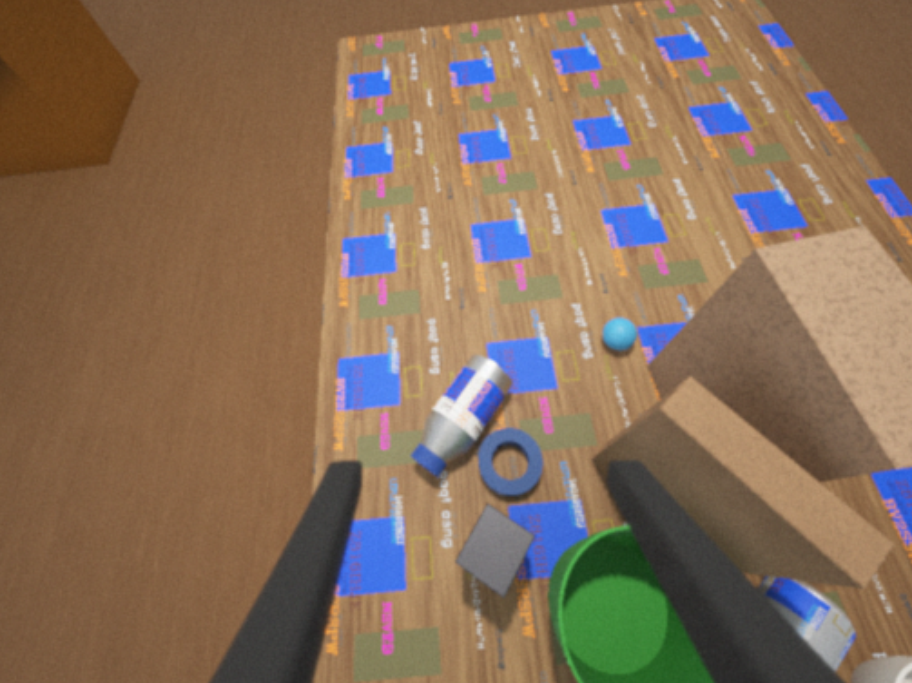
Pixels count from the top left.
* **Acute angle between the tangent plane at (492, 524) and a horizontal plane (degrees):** 0
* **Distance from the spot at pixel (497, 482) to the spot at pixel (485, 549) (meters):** 0.09
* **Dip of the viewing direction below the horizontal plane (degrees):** 67
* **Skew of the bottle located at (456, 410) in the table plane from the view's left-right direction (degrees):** 55
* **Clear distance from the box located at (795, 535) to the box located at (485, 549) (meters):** 0.09
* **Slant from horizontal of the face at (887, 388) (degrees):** 0
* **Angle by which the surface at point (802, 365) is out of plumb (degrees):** 0
